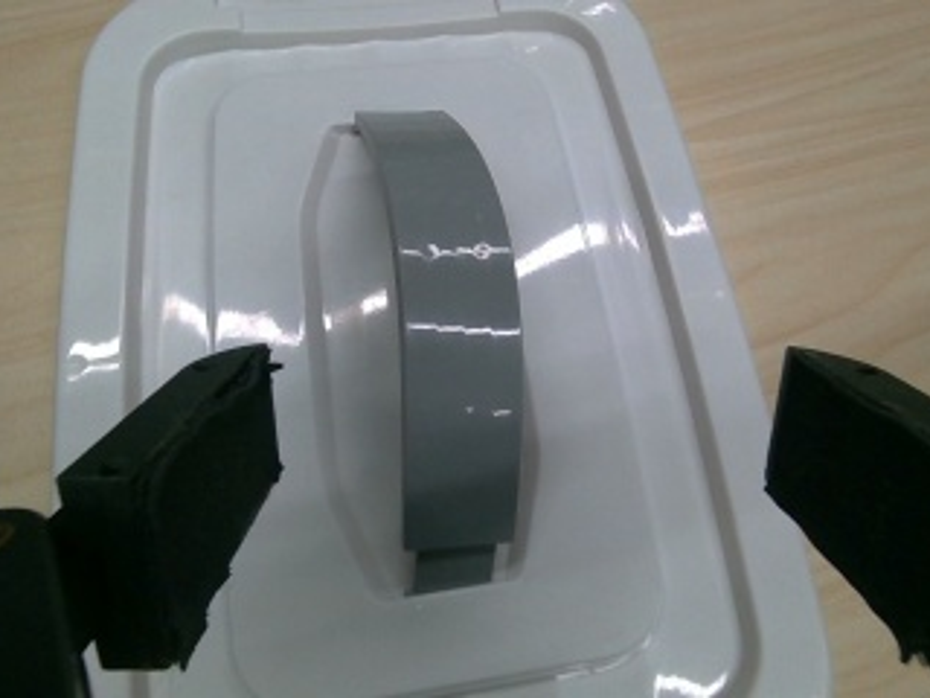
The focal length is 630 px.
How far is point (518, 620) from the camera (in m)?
0.144
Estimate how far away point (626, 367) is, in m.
0.171
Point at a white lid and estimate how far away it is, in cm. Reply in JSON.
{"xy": [434, 362], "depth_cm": 12.1}
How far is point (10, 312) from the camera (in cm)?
16.5
